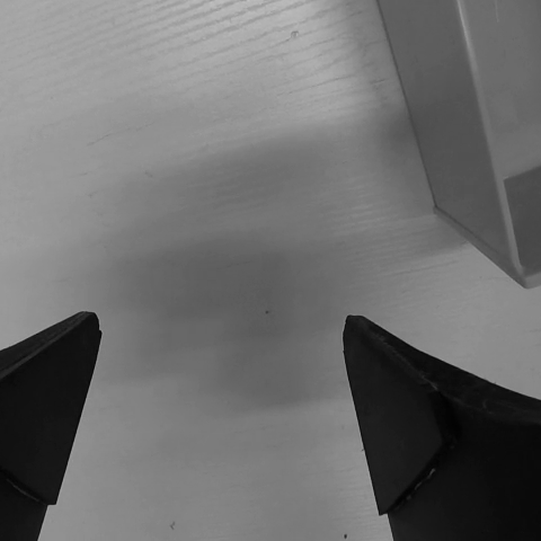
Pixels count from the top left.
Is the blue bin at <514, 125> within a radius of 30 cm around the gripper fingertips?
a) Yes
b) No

a

